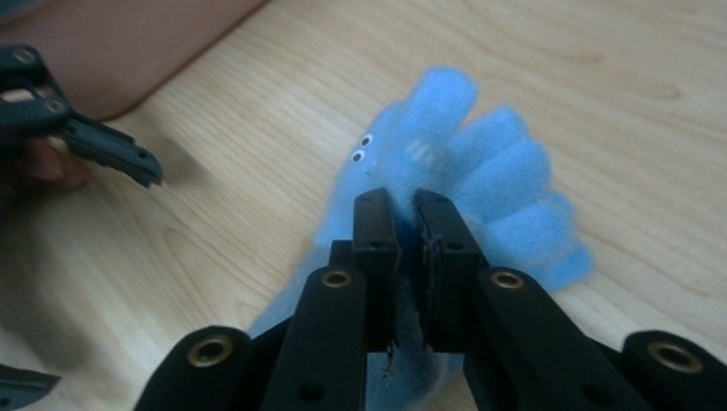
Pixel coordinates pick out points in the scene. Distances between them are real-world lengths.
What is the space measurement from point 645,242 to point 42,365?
272 millimetres

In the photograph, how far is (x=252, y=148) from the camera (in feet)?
0.670

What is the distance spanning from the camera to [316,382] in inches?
1.92

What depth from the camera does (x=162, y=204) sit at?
0.195 meters

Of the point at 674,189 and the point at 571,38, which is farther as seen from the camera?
the point at 571,38

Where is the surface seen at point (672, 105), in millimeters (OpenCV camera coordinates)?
(158, -51, 189)

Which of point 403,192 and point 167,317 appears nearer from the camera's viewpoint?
point 403,192

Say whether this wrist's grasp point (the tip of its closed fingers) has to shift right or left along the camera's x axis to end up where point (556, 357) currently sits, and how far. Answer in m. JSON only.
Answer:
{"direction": "right", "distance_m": 0.018}

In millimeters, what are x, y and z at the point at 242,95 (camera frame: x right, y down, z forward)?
(-72, -66, 222)

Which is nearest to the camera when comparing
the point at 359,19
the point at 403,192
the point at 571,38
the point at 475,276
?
the point at 475,276

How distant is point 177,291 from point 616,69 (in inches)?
10.03

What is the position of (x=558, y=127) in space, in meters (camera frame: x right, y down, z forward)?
(0.100, -0.040, 0.190)

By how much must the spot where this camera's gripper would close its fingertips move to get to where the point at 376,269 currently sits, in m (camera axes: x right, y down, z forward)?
(-0.006, 0.007, -0.035)

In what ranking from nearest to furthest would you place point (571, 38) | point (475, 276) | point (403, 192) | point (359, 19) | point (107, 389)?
point (475, 276), point (403, 192), point (107, 389), point (571, 38), point (359, 19)

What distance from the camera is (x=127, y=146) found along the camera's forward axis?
16.3 cm

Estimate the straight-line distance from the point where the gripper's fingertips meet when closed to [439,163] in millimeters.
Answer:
25

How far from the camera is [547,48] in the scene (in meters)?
0.213

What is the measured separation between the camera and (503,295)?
66 millimetres

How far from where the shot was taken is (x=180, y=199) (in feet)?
0.640

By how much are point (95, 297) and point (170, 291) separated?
38 millimetres

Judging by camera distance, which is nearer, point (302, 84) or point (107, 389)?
point (107, 389)

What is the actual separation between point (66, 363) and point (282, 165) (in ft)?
0.434

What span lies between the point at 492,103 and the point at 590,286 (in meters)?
0.103

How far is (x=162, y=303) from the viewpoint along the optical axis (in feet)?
0.563

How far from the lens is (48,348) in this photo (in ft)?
0.553

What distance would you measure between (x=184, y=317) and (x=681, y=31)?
0.993 feet

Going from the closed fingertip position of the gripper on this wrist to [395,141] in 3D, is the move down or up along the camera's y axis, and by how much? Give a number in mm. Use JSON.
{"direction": "up", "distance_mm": 28}
